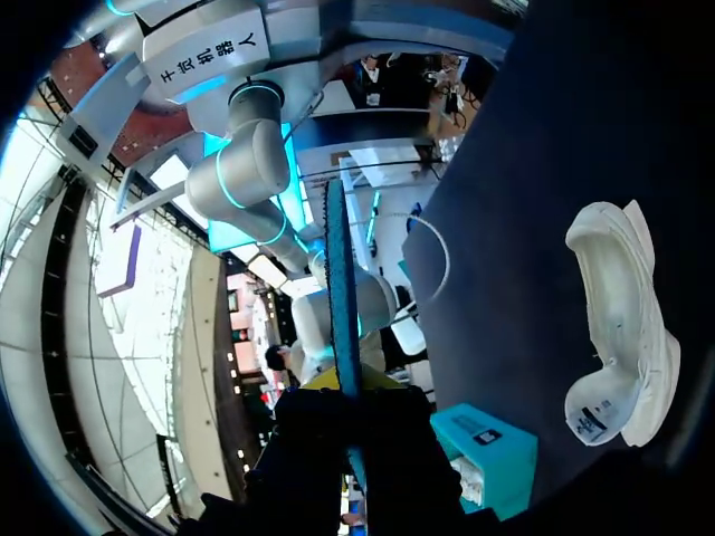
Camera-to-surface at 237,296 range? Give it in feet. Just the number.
19.1

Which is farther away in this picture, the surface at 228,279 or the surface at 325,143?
surface at 228,279

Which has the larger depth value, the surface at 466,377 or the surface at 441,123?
surface at 441,123

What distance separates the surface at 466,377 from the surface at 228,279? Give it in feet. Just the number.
21.5

